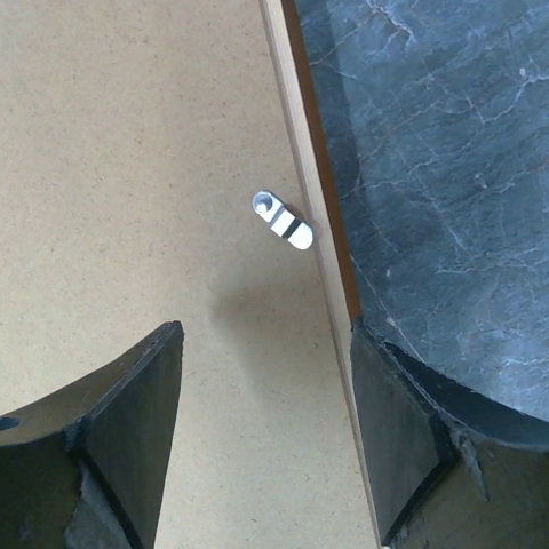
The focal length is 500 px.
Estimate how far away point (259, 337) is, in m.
0.18
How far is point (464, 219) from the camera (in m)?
0.16
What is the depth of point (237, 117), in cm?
16.8
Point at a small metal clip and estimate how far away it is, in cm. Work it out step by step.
Location: (288, 228)
Edge pixels: (255, 196), (310, 246)
Apparent span = sqrt((310 - 255)^2 + (246 - 196)^2) = 74 px
Real span: about 2.6 cm
Depth = focal length * real span / apparent span = 500 * 2.6 / 74 = 17.6 cm
